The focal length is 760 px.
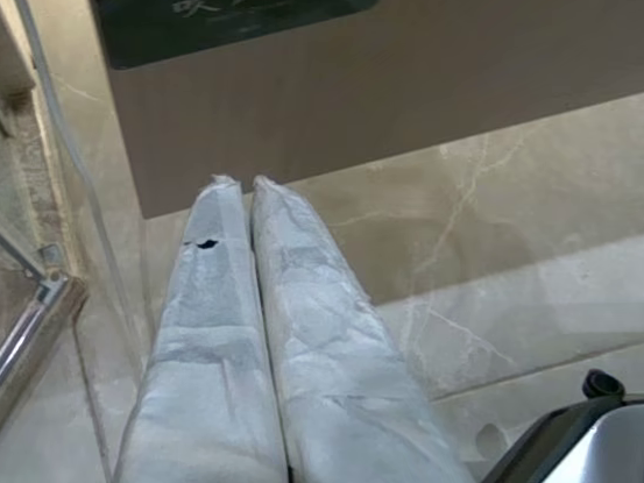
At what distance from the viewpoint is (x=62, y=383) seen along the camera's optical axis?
0.571m

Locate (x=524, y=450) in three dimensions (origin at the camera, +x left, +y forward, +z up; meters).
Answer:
(-0.106, 0.435, -0.114)

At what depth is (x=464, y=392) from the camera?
0.628 meters

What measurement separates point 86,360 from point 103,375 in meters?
0.018

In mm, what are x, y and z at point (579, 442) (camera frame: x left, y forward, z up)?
(-126, 411, -102)

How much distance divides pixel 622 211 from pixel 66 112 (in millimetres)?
477

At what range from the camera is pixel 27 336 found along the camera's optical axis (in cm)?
54.4

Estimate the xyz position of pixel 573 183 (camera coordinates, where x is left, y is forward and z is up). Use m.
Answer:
(-0.206, 0.687, 0.049)

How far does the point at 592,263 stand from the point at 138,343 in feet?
1.243

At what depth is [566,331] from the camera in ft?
2.149

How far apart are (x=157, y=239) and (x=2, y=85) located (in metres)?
0.174

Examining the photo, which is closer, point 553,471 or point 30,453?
point 553,471

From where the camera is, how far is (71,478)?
1.821 feet

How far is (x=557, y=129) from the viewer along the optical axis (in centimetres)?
69.8

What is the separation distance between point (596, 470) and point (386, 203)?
30.7 centimetres

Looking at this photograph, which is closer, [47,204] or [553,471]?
[553,471]

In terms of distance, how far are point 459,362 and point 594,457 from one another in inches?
9.27

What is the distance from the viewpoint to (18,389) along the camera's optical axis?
1.829 feet

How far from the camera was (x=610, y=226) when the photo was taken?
0.684 meters

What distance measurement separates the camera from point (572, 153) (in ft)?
2.277
